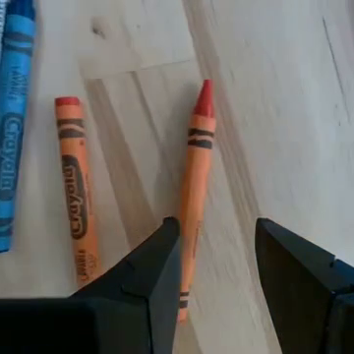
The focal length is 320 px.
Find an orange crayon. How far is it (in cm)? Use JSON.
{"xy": [194, 187], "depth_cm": 11.8}
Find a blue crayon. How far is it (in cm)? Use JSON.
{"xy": [6, 139], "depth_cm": 10.2}
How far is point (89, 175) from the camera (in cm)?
11.4
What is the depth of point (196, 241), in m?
0.120
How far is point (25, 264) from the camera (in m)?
0.112
